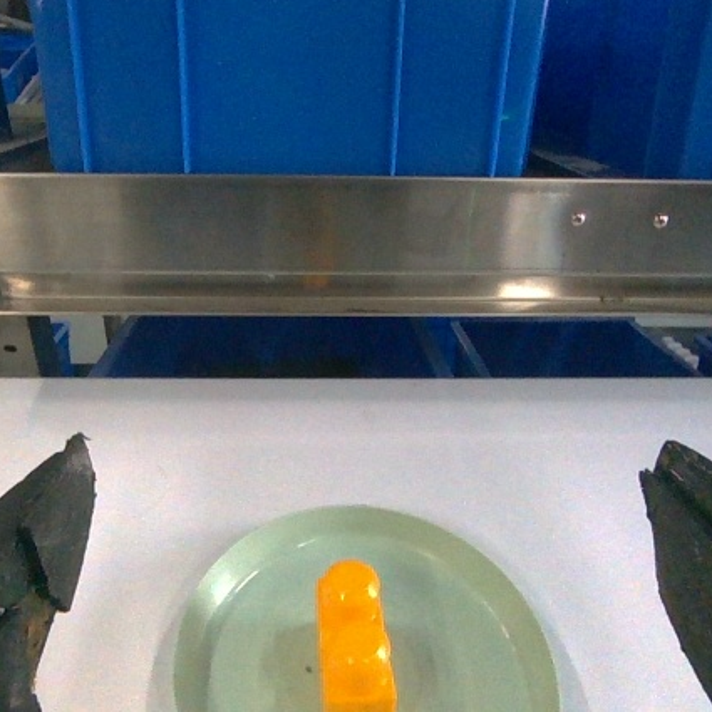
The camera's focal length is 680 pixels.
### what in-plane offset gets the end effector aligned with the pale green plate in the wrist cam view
The move is 3.9 centimetres to the left and 24.0 centimetres down.

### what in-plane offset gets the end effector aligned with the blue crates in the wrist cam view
The move is 1.8 centimetres to the left and 0.8 centimetres up.

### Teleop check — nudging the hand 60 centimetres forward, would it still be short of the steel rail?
No

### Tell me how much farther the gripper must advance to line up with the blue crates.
36.2 centimetres in the pointing direction.

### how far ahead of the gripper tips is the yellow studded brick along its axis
Roughly 11.0 centimetres ahead of the tips.

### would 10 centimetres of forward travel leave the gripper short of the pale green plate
Yes

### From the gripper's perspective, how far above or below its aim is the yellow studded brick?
Moving 19.5 centimetres down aligns it.

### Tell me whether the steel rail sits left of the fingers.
No

